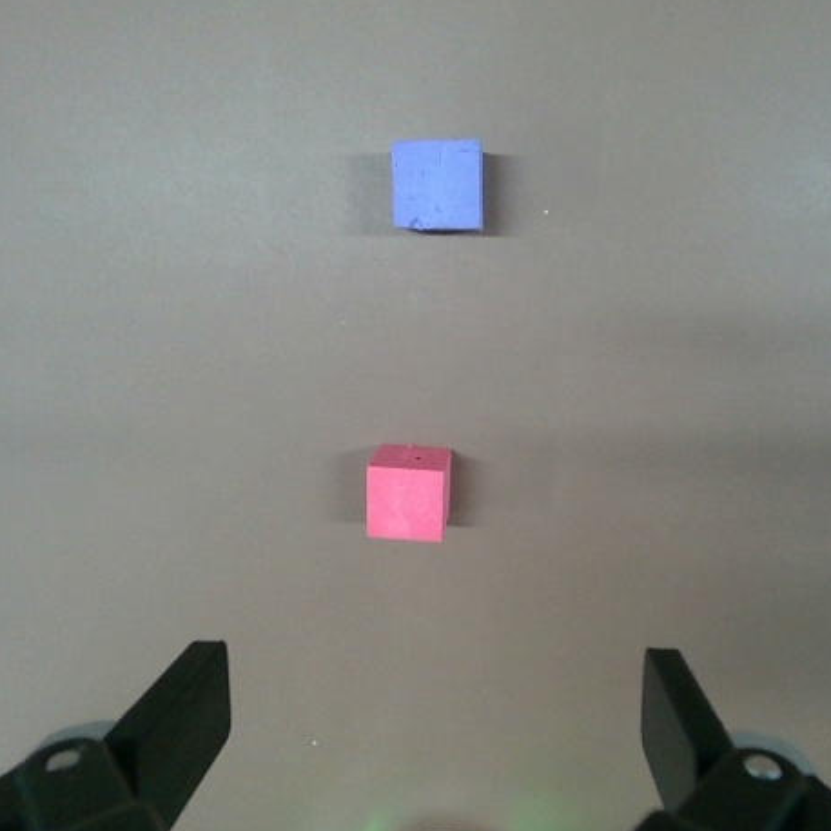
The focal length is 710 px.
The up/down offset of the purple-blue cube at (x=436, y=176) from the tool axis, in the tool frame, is 20.3 cm up.
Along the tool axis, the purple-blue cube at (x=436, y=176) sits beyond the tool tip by 34.2 cm.
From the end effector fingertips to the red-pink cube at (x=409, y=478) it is 38.1 cm.
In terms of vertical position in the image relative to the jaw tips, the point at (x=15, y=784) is further down.
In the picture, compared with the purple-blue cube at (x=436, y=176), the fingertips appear lower.
